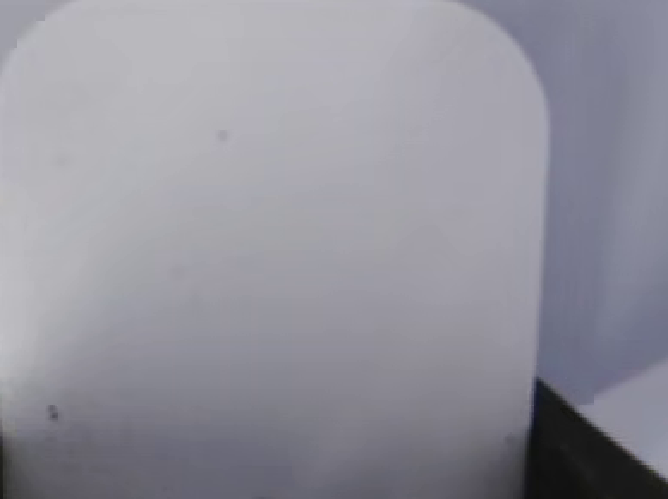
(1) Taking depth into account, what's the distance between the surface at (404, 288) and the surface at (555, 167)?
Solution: 4.3 centimetres
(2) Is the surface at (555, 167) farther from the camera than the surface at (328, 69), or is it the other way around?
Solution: the surface at (555, 167)
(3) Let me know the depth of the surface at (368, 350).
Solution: 10.1 centimetres
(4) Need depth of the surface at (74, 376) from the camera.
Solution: 9.7 centimetres
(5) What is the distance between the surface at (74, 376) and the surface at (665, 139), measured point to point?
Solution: 9.2 centimetres
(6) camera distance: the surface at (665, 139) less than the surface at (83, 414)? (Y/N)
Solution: N
